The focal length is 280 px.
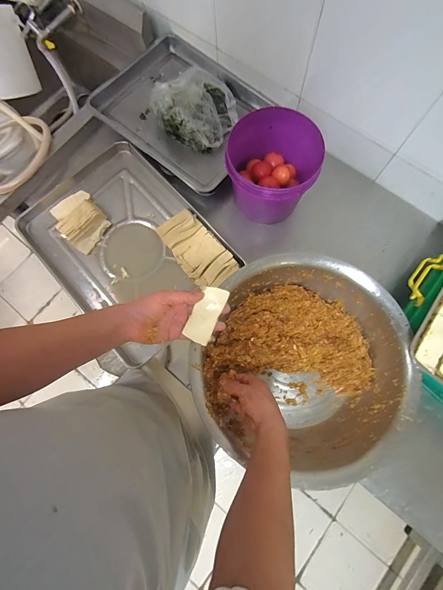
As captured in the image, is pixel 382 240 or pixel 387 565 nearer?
pixel 382 240

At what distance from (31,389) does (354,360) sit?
640 mm

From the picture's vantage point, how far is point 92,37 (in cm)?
93.2

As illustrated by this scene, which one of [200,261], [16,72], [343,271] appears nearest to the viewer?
[343,271]

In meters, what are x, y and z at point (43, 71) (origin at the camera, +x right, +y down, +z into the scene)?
(-0.665, -0.839, 1.054)

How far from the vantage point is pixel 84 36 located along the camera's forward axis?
0.95 metres

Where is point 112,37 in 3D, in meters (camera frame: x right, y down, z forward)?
(-0.350, -0.835, 0.903)

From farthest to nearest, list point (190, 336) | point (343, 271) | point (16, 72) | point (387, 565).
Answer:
point (387, 565)
point (16, 72)
point (343, 271)
point (190, 336)

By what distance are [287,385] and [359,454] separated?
0.21m

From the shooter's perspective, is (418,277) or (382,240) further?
(382,240)

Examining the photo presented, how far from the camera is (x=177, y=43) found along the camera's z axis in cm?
85.3

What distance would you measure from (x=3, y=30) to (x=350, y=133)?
101.4cm

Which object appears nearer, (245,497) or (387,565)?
(245,497)

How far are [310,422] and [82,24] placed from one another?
1.40 metres

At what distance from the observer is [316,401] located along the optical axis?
694 millimetres

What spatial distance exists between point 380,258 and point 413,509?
610 mm

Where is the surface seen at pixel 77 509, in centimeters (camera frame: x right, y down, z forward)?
(-12.2, 18.2, 23.8)

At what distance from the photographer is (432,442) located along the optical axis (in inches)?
26.19

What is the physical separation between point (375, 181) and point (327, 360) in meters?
0.55

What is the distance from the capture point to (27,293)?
1.54 meters

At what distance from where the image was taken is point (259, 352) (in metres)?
0.64

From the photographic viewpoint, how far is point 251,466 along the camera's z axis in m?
0.45

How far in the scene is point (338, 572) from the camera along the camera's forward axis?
1.21 m
